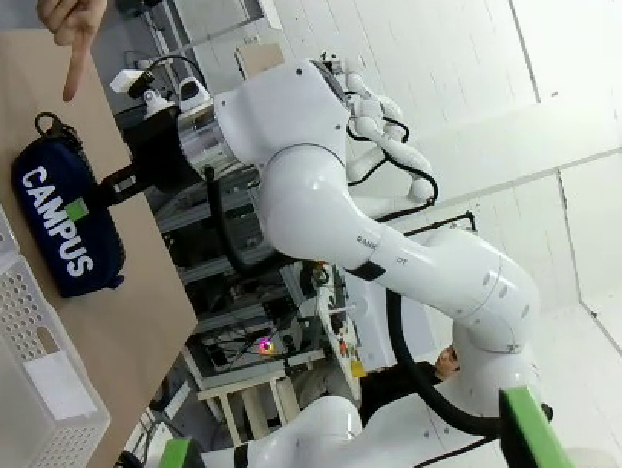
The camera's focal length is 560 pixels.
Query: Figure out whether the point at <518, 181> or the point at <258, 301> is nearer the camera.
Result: The point at <258, 301>.
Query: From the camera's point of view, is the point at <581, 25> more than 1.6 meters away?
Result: Yep.
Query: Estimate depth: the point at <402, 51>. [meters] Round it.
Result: ~3.5 meters.
